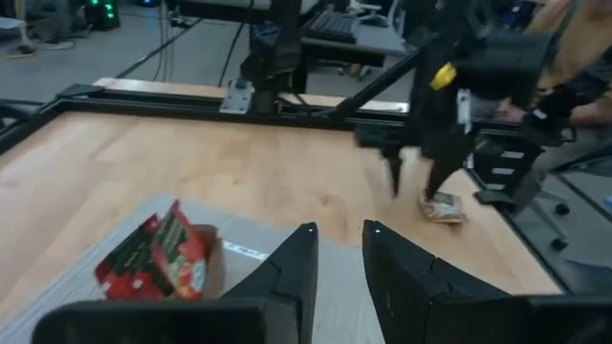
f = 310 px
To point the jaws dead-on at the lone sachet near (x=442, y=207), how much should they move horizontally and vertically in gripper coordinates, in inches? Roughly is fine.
right 7, then down 5
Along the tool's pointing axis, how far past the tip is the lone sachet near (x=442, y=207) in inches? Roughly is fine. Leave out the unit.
12
